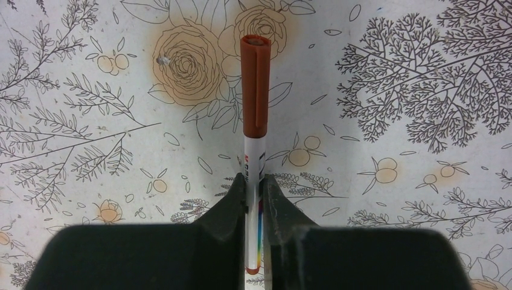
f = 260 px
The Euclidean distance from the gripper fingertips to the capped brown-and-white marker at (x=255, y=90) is 2.4 inches.
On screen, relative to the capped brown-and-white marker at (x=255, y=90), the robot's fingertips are lower.
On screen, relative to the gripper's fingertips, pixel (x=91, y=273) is lower.
